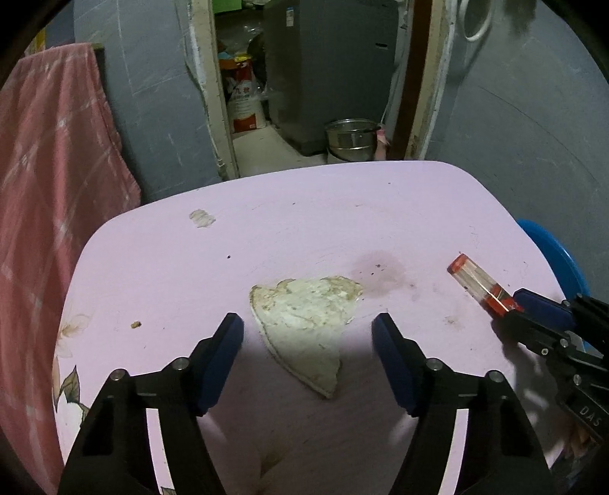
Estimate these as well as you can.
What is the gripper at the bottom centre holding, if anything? Nothing, its fingers are open
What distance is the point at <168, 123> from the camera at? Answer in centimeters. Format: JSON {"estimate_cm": 41.7}
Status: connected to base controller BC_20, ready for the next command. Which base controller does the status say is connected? BC_20
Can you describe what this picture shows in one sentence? A black gripper's fingers reach over a worn, pale pink surface with a peeled whitish patch in the middle, while another gripper on the right is at a small clear and red item, with a doorway behind.
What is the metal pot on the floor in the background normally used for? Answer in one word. Cooking
